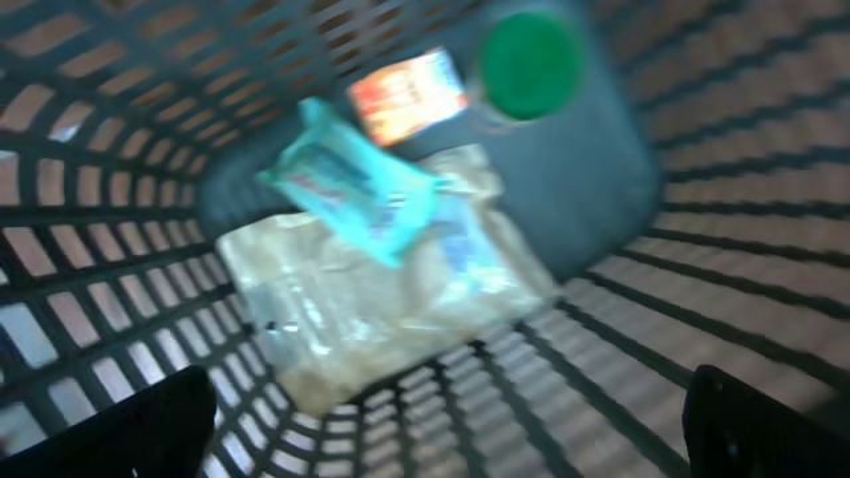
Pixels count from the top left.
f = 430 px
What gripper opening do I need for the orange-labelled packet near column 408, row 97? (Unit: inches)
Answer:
About 2.2 in, judging by the image.
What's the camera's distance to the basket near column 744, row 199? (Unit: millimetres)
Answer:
288 mm or so.
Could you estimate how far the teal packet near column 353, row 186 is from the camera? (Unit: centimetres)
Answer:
Roughly 33.1 cm from the viewpoint.
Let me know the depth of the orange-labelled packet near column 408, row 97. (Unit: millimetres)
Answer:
Close to 343 mm.
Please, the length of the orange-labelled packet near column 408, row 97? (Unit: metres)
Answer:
Looks like 0.085 m.
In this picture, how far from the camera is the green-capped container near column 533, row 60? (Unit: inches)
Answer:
It's about 11.4 in away.
